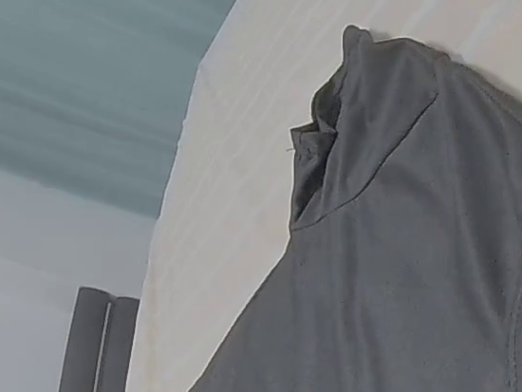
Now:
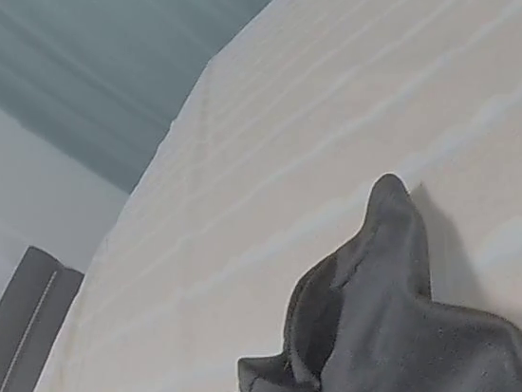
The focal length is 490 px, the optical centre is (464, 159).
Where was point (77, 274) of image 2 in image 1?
[131, 294]
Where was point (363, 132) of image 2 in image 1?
[334, 27]
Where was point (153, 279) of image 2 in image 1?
[213, 203]
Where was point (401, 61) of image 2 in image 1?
out of view
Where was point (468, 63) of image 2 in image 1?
out of view
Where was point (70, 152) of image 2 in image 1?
[93, 194]
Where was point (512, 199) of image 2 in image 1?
[408, 9]
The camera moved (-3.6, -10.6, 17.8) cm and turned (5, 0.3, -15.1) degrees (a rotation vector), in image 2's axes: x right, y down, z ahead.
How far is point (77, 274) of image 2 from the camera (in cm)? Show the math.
Match in image 1: (131, 294)
Lens distortion: too large to triangulate
Depth ≈ 178.2 cm
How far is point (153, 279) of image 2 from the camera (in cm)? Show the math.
Match in image 1: (213, 203)
Lens distortion: too large to triangulate
Depth ≈ 46.4 cm
